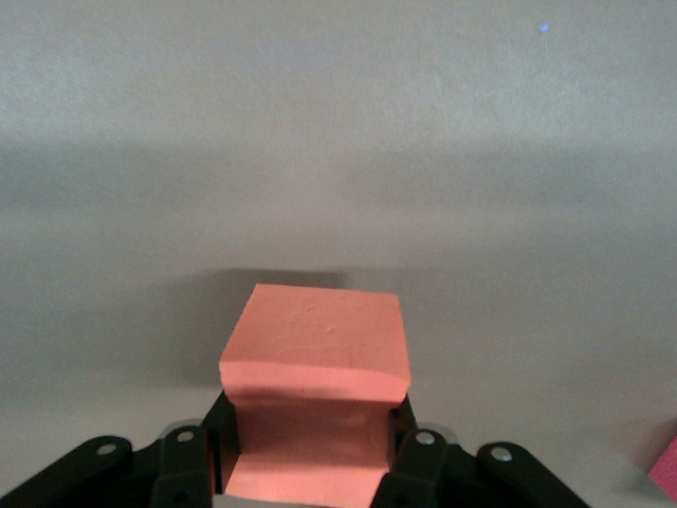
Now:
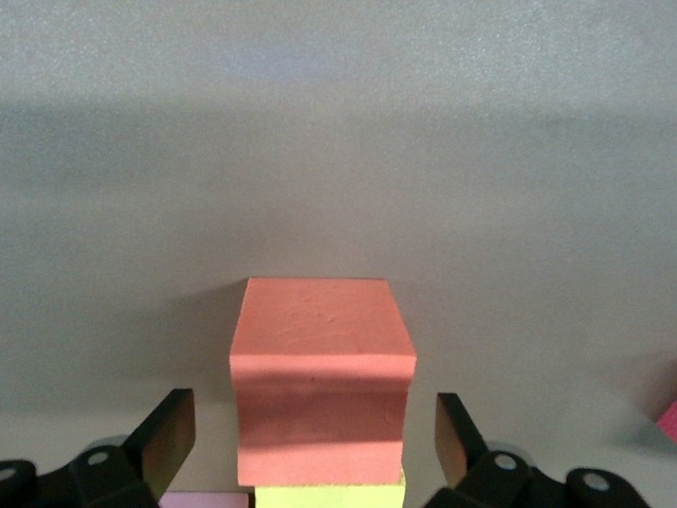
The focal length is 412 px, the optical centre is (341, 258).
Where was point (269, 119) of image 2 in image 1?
[363, 264]
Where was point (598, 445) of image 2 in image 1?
[602, 492]
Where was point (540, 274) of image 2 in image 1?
[551, 362]
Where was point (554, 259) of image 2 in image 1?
[562, 352]
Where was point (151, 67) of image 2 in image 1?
[286, 233]
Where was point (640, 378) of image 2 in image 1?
[631, 438]
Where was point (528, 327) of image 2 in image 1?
[544, 401]
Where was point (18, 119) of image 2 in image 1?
[190, 268]
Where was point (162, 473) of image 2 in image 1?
on the gripper
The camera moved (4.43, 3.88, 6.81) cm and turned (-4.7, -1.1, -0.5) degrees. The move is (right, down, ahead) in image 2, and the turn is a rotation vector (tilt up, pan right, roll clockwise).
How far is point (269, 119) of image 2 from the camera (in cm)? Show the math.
Match in image 1: (363, 264)
Lens distortion: small
Corrected for the turn = (363, 264) rotated by (4.7, 1.1, 0.5) degrees = (371, 230)
Parallax in y = 230 − 119 = 111 px
Pixels from centre = 230 − 258 = -28 px
Depth = (focal length × move down − pixels from centre × move ahead) ÷ parallax = (412 × 3.88 − (-28) × 6.81) ÷ 111 = (1598.56 − (-190.68)) ÷ 111 = 1789.24 ÷ 111 = 16.1 cm
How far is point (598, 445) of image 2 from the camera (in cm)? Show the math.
Match in image 1: (602, 492)
Lens distortion: small
Corrected for the turn = (602, 492) rotated by (4.7, 1.1, 0.5) degrees = (600, 454)
Parallax in y = 454 − 445 = 9 px, too small to triangulate
Depth by eye ≈ 23.9 cm
